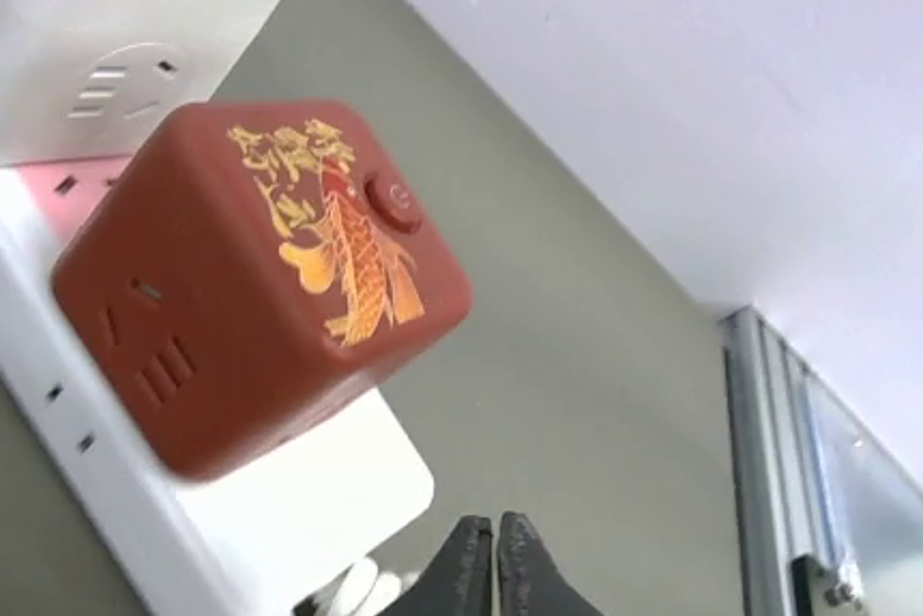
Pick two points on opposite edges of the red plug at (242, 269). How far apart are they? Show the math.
True size ~ 7.5 cm
Edges: (98, 363), (397, 169)
Size in the image = sqrt((397 - 98)**2 + (363 - 169)**2) = 356 px
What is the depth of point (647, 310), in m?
0.484
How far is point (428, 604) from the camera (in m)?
0.100
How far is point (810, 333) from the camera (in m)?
0.627
